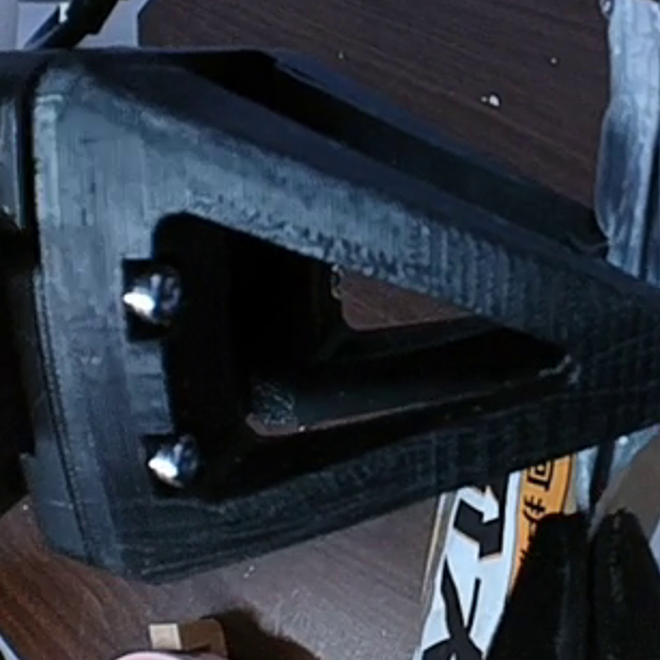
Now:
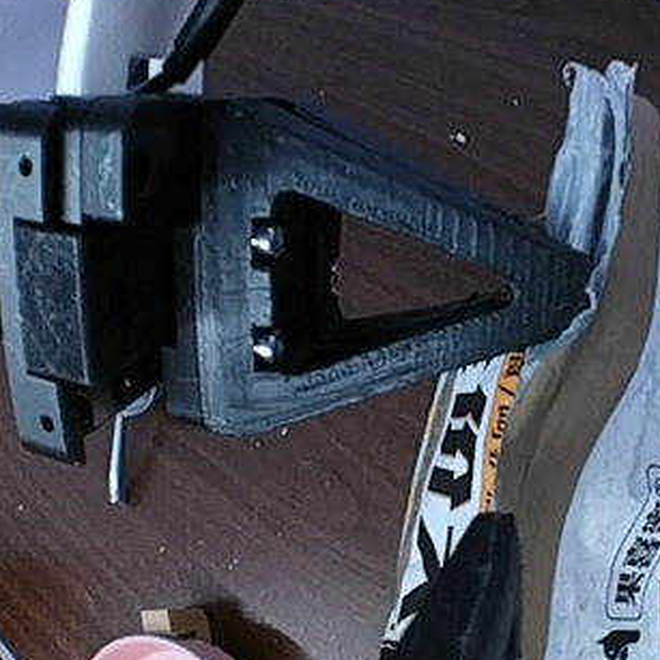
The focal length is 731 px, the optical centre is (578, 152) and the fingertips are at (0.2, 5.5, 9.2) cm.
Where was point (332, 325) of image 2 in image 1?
[325, 348]
